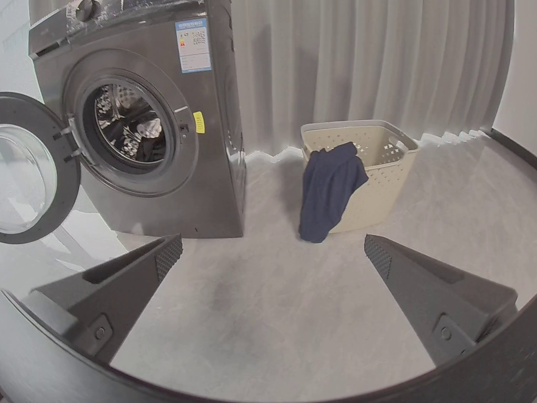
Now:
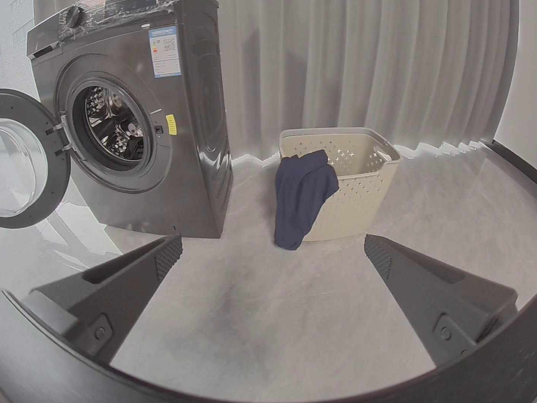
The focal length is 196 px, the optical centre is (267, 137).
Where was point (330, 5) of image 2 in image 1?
[338, 0]
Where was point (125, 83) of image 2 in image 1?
[146, 80]
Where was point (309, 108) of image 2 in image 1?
[320, 103]
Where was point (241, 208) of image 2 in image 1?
[259, 205]
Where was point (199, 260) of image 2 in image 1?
[225, 261]
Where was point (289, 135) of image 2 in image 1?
[309, 129]
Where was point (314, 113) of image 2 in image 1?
[324, 107]
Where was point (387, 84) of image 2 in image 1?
[394, 77]
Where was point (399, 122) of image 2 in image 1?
[405, 114]
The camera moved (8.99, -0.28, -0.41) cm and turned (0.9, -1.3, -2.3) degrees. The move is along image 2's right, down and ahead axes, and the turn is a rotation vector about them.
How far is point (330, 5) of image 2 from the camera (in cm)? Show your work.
Match in image 1: (338, 0)
Lens distortion: too large to triangulate
Estimated depth ~ 82.4 cm
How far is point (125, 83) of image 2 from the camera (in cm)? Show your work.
Match in image 1: (146, 80)
Lens distortion: too large to triangulate
Estimated depth ~ 42.9 cm
